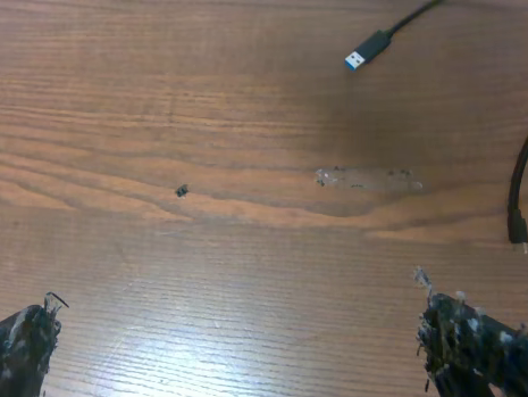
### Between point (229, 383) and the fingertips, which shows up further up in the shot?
the fingertips

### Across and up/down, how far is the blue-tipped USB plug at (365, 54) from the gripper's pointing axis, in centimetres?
11 centimetres to the right, then 6 centimetres up

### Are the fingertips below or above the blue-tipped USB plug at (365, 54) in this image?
below

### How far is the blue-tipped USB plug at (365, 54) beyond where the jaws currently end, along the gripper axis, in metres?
about 0.25 metres

